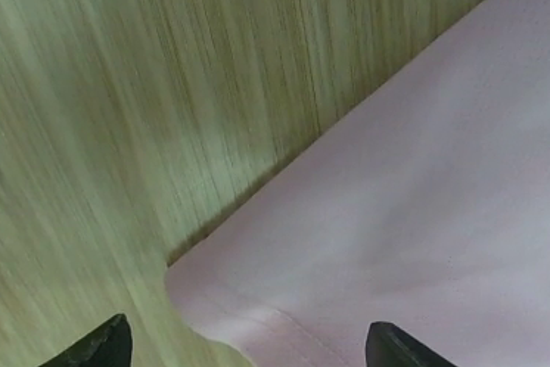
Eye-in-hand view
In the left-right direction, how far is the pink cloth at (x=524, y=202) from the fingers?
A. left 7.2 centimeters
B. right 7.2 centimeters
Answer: B
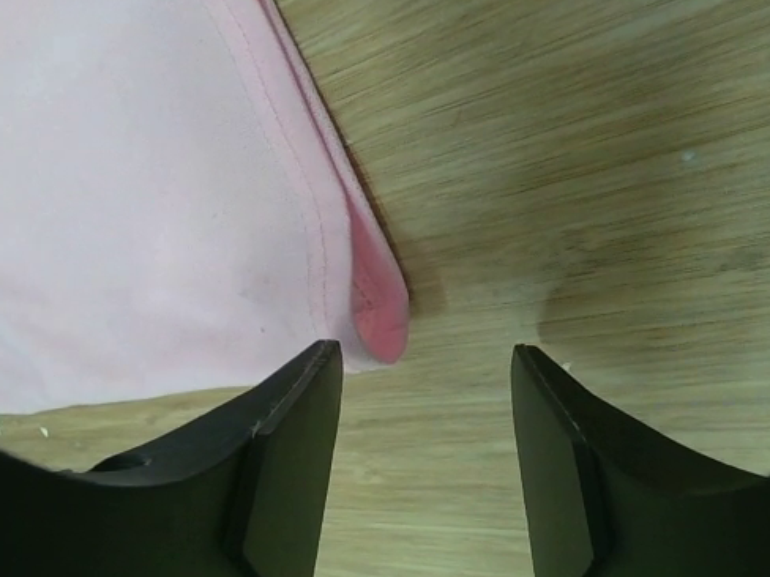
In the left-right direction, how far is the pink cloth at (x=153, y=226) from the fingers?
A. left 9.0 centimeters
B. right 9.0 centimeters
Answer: A
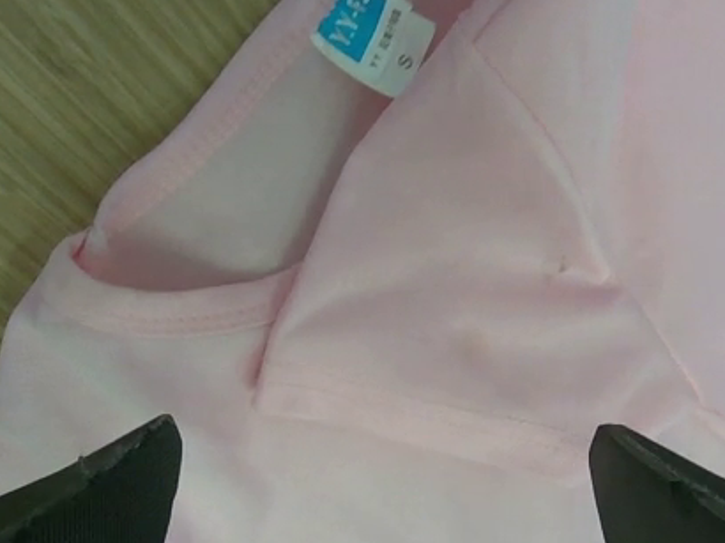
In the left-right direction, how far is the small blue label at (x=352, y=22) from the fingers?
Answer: Left 1.0 centimeters
